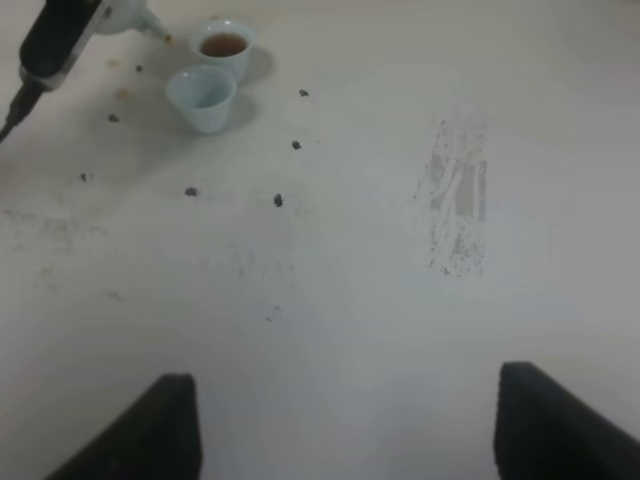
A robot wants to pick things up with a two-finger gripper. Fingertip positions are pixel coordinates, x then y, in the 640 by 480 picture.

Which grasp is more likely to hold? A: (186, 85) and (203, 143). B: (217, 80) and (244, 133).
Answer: A

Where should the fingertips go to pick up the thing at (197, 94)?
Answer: [[175, 137], [240, 89]]

